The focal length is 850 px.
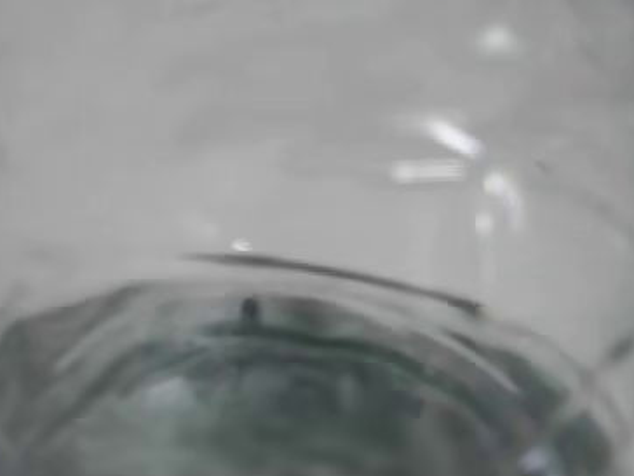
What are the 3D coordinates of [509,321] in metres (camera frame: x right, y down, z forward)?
(0.058, 0.026, 0.266)

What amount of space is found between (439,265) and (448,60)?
0.180 metres

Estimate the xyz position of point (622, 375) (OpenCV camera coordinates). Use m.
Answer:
(0.085, 0.039, 0.249)

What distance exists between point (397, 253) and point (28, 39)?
9.52 inches

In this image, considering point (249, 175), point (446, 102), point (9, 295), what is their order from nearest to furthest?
point (9, 295)
point (249, 175)
point (446, 102)

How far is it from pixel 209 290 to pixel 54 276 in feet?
0.166

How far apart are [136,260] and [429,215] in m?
0.109

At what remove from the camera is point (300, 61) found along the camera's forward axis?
0.424 metres

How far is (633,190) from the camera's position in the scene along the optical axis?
1.116ft

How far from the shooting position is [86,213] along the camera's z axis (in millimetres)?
301

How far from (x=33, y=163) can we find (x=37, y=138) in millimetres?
20

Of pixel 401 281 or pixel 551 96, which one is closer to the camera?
pixel 401 281

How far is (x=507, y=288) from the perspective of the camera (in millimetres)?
281

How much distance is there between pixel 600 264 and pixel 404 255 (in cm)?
6.5

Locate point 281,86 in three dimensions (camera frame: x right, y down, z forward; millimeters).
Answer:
(-17, -71, 401)

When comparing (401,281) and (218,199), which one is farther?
(218,199)

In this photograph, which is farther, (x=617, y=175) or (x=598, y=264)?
(x=617, y=175)

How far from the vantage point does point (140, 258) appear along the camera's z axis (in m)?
0.280

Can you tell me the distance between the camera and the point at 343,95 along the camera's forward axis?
39.8 cm

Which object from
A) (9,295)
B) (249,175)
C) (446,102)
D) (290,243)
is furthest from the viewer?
(446,102)

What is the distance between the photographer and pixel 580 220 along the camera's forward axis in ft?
1.048

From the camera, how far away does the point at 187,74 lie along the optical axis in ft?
1.324

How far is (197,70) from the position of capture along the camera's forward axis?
1.338 ft
